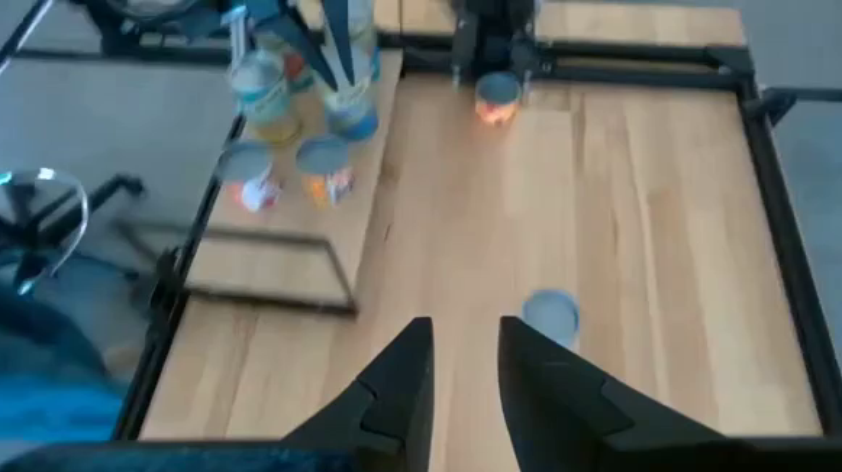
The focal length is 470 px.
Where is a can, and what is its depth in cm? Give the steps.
Pixel: (322, 158)
Endpoints: (319, 136), (331, 204)
Span in pixels = sqrt((331 - 319)^2 + (204 - 136)^2) = 69 px
True span: about 8.3 cm
Depth = focal length * true span / span in pixels = 470 * 8.3 / 69 = 56.5 cm
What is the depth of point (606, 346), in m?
0.53
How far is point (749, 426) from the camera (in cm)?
48.6
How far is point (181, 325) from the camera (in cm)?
56.4
